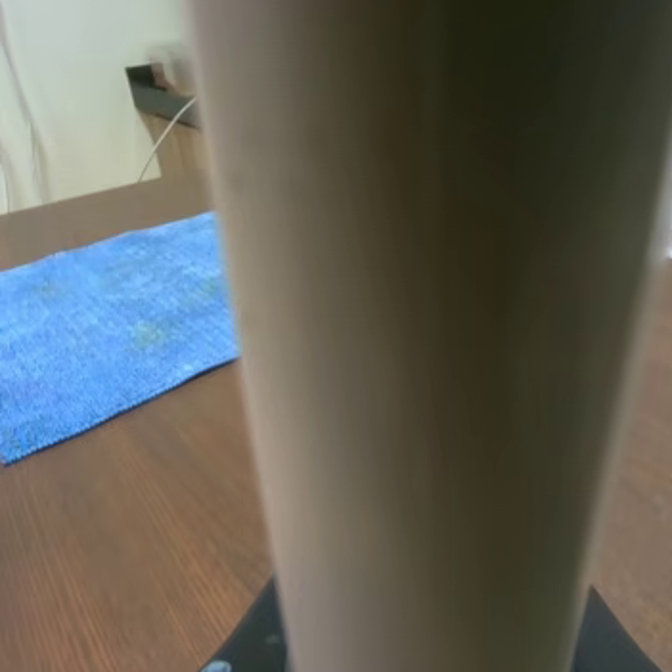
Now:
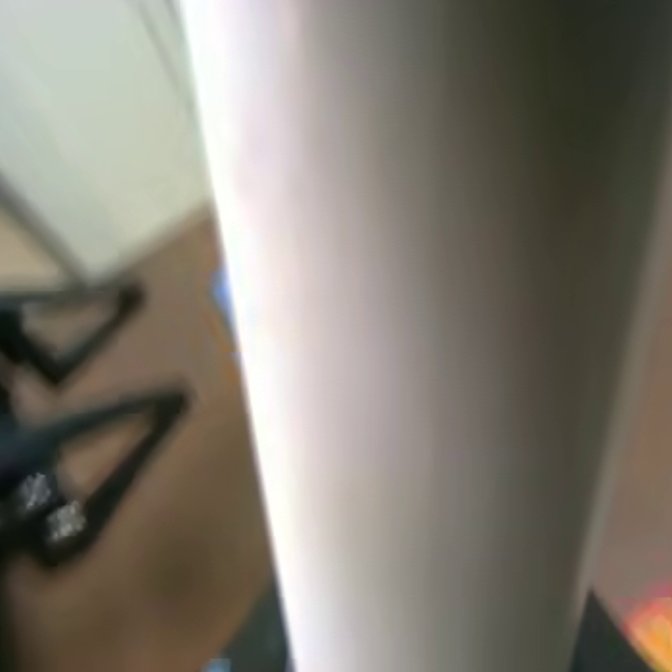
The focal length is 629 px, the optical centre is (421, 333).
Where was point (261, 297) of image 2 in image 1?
moved
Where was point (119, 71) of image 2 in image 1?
out of view
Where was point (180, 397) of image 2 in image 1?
moved
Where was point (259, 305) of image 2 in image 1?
moved
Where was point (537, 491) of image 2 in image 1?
moved
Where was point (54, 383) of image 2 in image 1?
out of view
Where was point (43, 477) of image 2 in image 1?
out of view
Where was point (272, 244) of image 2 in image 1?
moved
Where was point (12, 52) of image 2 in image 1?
out of view
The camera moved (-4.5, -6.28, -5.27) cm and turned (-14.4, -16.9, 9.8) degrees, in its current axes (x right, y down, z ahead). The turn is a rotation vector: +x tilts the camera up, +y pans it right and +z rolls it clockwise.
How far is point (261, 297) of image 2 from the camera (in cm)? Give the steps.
In image 1: it moved, so can't triangulate
Depth: about 5.1 cm
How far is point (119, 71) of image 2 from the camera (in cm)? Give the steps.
In image 1: out of view, so can't triangulate
Depth: about 127.6 cm
